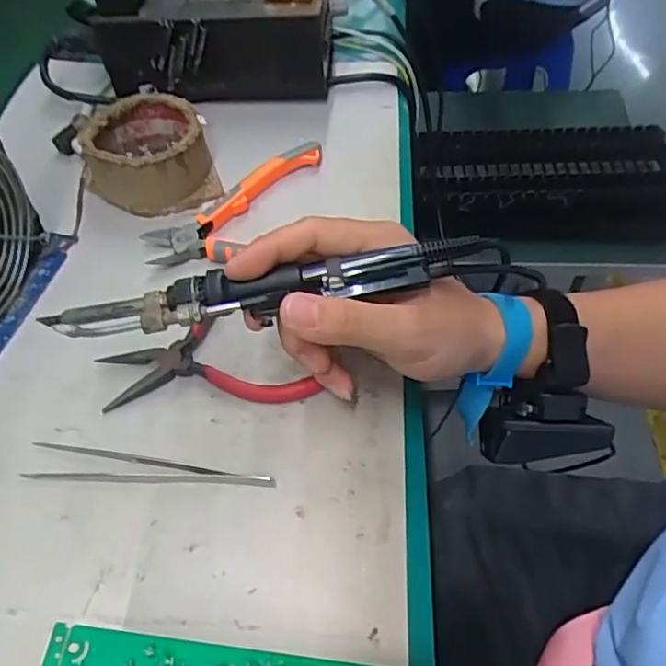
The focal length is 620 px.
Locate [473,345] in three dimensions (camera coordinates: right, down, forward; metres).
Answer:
(0.071, 0.006, 0.315)

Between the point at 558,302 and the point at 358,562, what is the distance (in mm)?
179

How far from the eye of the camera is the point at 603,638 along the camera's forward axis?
39.1 cm

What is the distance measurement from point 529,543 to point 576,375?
191mm

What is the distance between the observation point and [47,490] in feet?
1.03

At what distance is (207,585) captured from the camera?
284 mm

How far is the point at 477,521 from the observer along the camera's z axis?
48.6 centimetres

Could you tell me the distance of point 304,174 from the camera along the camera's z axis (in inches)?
18.06

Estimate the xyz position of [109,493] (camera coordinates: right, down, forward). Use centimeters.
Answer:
(-11.3, 8.1, 31.3)

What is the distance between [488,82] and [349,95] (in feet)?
2.97

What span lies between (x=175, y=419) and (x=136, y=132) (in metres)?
0.25

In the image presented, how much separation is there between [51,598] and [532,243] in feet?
2.23

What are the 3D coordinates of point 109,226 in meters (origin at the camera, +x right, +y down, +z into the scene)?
(-0.155, -0.073, 0.428)

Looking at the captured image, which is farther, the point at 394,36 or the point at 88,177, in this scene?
the point at 394,36

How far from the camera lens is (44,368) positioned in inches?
14.26

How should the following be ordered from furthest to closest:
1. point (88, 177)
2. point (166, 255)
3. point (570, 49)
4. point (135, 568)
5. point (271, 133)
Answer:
point (570, 49) > point (271, 133) > point (88, 177) > point (166, 255) > point (135, 568)

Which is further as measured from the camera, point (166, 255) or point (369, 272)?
point (166, 255)

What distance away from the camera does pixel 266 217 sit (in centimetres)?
44.1

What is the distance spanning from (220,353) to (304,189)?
0.524ft

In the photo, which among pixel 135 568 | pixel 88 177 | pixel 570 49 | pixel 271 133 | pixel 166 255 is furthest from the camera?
pixel 570 49

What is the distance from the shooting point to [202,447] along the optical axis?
326 mm

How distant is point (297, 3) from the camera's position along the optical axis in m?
0.46

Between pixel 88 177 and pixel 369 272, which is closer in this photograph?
pixel 369 272
